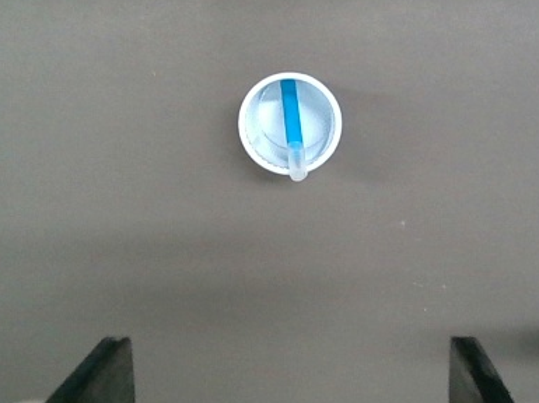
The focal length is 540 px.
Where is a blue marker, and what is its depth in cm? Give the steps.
Pixel: (289, 86)
Edges: (288, 79), (299, 181)
Size in the image = √((299 − 288)² + (181 − 79)²) = 103 px
True size ≈ 9.9 cm
Depth = focal length × true size / size in the image = 540 × 9.9 / 103 = 51.9 cm
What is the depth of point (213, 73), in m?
0.573
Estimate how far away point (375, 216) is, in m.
0.592
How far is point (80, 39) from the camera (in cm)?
57.2
